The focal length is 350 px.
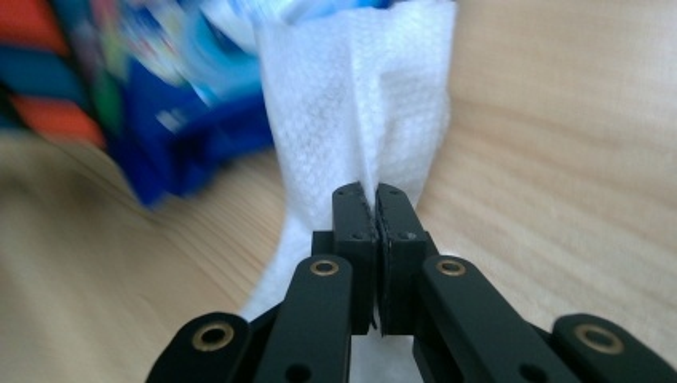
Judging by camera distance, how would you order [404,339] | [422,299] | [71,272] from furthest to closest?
[71,272] → [404,339] → [422,299]

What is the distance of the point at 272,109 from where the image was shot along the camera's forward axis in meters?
0.122

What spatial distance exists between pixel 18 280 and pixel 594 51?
0.266 metres

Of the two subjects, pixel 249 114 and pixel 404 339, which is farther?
pixel 249 114

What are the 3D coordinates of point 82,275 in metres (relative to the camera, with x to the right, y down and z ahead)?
(-0.110, 0.036, 0.148)

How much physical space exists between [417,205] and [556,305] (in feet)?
0.162

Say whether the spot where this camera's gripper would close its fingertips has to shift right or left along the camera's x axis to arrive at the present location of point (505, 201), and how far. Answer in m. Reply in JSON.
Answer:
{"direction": "right", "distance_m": 0.048}

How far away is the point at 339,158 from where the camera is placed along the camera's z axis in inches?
4.59

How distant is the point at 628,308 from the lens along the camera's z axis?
0.310ft

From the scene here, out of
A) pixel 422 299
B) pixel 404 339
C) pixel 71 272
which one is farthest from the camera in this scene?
pixel 71 272

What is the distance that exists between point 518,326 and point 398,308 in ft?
0.091

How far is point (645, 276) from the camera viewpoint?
0.097 meters

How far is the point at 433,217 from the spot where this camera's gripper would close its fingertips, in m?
0.026

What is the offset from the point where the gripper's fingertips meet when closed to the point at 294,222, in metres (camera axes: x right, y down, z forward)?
(-0.024, 0.004, 0.009)

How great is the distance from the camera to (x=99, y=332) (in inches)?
5.20

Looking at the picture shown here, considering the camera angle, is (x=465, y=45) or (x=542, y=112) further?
(x=465, y=45)

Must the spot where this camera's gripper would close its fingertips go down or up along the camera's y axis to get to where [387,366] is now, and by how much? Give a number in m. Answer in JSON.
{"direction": "down", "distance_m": 0.041}

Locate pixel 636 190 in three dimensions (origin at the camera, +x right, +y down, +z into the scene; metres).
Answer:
(0.095, 0.000, 0.109)

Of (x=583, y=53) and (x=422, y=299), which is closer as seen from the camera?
(x=422, y=299)

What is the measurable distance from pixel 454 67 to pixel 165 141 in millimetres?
122

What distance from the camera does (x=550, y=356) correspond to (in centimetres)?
4.7

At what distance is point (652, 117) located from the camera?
119mm

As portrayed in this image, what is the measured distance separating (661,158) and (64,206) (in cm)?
24.9

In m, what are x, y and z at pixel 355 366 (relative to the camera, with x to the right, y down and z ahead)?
(0.005, 0.051, 0.101)

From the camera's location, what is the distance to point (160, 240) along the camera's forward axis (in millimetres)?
147

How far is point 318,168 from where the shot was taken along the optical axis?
0.379 ft

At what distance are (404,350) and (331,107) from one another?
0.082m
